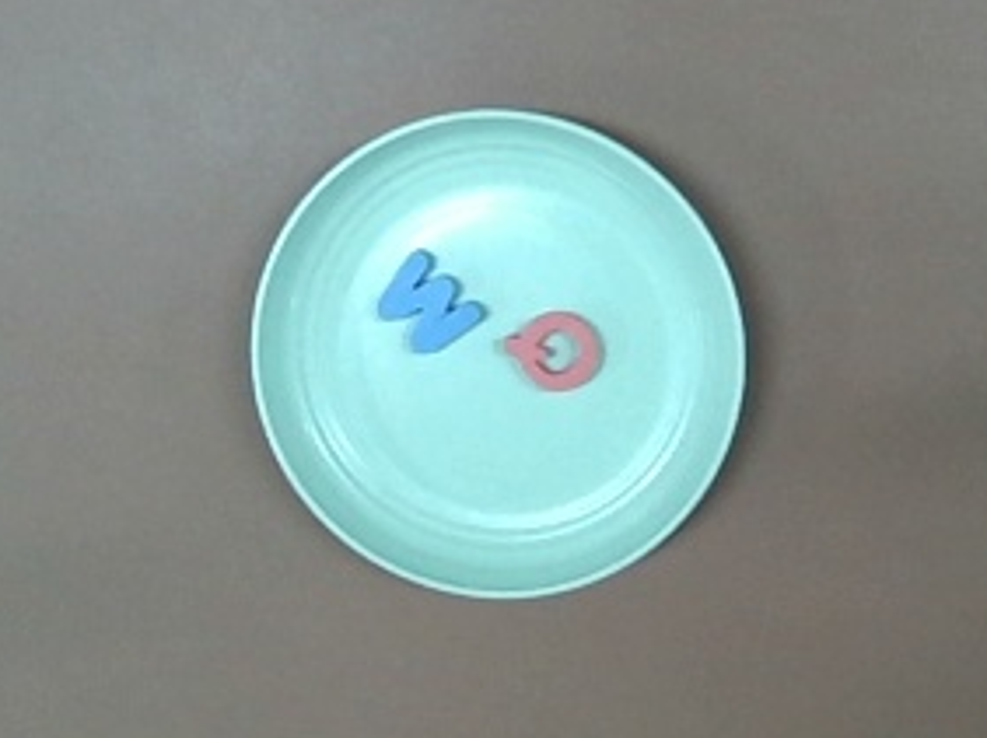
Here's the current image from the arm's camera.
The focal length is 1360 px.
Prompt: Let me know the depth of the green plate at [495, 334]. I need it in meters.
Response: Approx. 0.566 m

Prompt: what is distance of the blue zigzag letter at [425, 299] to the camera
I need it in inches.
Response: Approx. 22.1 in

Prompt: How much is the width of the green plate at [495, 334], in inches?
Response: Approx. 7.9 in

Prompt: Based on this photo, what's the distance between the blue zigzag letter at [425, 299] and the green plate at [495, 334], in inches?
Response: Approx. 1.3 in

